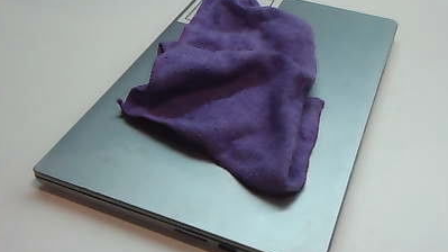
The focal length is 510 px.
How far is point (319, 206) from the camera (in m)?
0.370
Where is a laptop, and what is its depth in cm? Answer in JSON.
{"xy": [125, 170], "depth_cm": 39.2}
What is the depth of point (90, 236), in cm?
37.0
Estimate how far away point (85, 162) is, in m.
0.398
